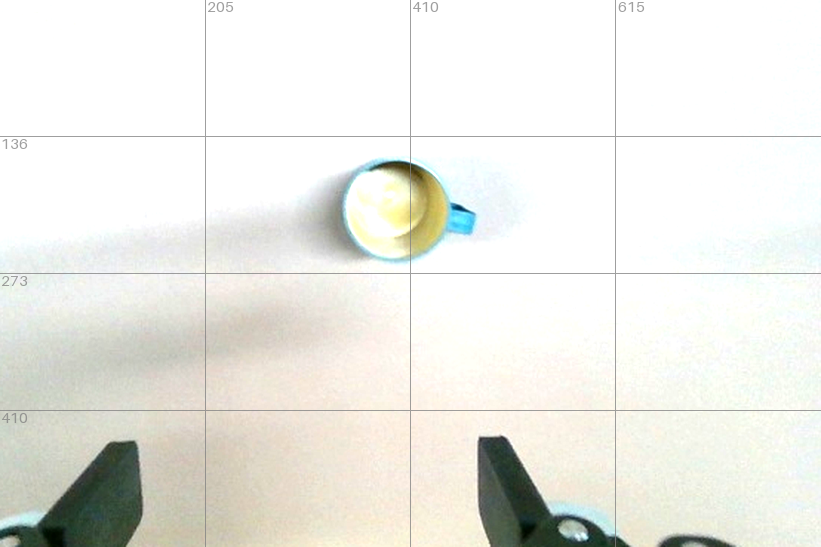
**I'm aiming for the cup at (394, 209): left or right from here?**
Right

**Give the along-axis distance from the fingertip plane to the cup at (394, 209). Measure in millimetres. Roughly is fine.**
387 mm

